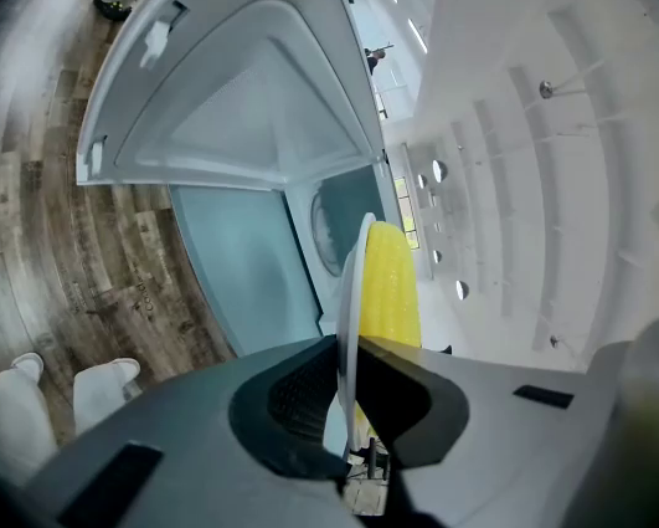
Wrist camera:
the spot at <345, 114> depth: 15.0 centimetres
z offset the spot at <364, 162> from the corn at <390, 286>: 21.0 centimetres
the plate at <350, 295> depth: 10.1 centimetres
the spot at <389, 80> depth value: 346.1 centimetres
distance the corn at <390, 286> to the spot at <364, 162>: 29.5 centimetres
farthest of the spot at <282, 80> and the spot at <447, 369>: the spot at <282, 80>
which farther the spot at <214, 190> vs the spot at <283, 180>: the spot at <283, 180>
